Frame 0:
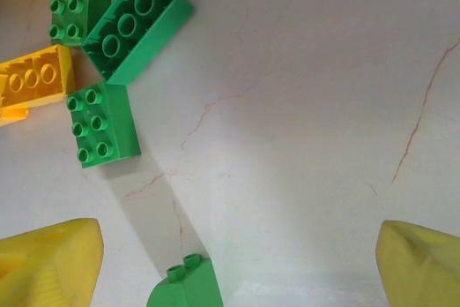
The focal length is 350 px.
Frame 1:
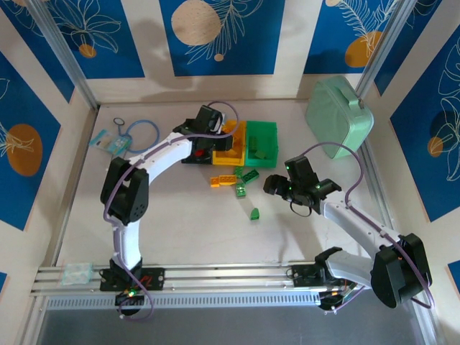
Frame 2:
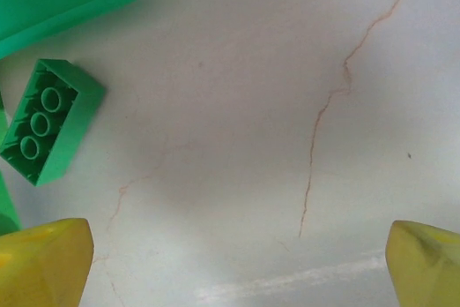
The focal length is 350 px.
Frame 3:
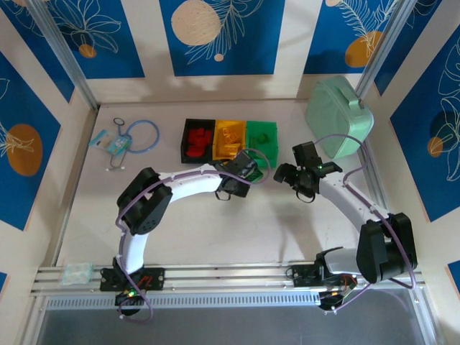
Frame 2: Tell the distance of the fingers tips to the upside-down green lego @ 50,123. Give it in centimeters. 13.5
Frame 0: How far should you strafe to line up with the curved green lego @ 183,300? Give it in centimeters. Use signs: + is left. 2.7
